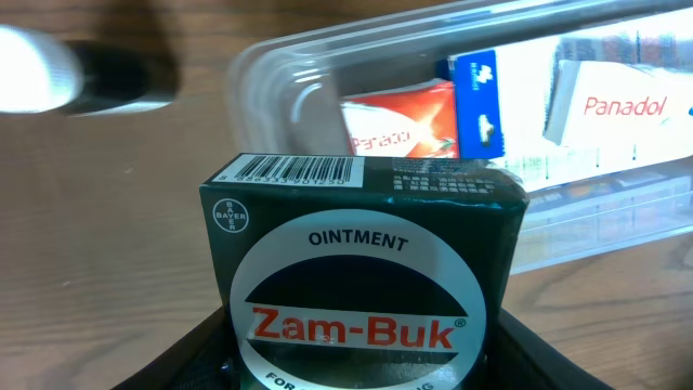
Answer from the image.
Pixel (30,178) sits 23.9 cm from the camera.
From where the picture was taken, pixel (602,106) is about 20.5 cm away.
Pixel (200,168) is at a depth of 24.9 cm.
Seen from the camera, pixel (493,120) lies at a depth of 22.7 cm.
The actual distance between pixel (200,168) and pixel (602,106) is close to 26.0 cm.
